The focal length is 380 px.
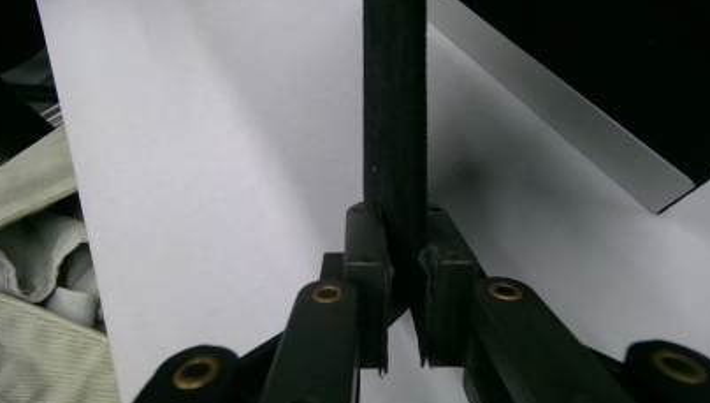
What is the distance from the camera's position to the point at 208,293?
5.82 inches

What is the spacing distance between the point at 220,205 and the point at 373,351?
0.11 metres

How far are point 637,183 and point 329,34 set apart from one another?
0.14m

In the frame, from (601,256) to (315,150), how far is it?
0.11m

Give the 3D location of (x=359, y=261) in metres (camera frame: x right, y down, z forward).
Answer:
(0.001, 0.012, 0.075)

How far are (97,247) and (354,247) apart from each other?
14.5 cm

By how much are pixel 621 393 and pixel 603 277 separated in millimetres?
85

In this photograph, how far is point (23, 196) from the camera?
22.6 centimetres

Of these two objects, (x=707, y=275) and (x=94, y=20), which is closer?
(x=707, y=275)

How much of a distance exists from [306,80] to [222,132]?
0.148 ft

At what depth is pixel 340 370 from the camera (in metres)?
0.05

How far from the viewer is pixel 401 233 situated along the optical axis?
84 mm

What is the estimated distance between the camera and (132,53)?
0.21m

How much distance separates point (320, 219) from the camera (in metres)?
0.15

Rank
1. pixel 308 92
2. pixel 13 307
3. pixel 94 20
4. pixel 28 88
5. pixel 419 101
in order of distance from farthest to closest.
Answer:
pixel 28 88
pixel 94 20
pixel 13 307
pixel 308 92
pixel 419 101

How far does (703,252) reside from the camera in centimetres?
11.4

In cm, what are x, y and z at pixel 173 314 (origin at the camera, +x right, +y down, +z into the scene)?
(-7.1, 4.4, 14.8)

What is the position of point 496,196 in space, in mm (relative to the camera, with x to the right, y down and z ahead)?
(50, -2, 135)

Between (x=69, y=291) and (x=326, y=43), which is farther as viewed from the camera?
(x=69, y=291)

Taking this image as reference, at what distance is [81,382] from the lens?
0.19 meters

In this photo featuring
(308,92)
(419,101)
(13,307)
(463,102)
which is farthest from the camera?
(13,307)

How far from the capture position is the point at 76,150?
19.5 cm
